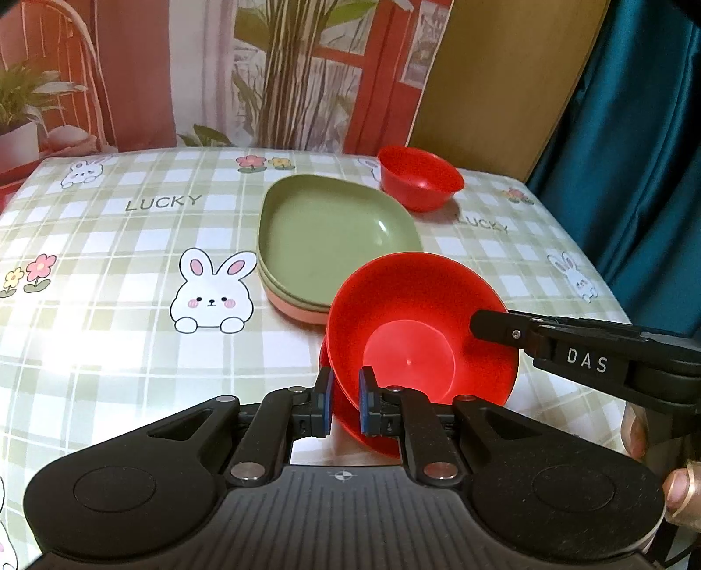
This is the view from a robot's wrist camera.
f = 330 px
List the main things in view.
Red bowls, stacked plates, patterned tablecloth, black grippers, teal curtain, part of a hand
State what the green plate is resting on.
The green plate is on top of a stack with a pinkish-orange piece below it, on the table.
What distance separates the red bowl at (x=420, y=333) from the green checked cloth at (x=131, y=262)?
About 25.1 centimeters apart.
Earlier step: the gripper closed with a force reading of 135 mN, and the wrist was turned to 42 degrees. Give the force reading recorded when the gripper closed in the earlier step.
The force reading was 135 mN.
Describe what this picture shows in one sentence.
A black gripper is over a table with a checked, bunny-patterned cloth, where red bowls and stacked plates are set out, while another gripper-like tool marked DAS reaches in from the right.
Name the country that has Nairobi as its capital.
Nairobi is the capital of Kenya.
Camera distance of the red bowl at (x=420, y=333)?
It's about 20.7 centimeters away.
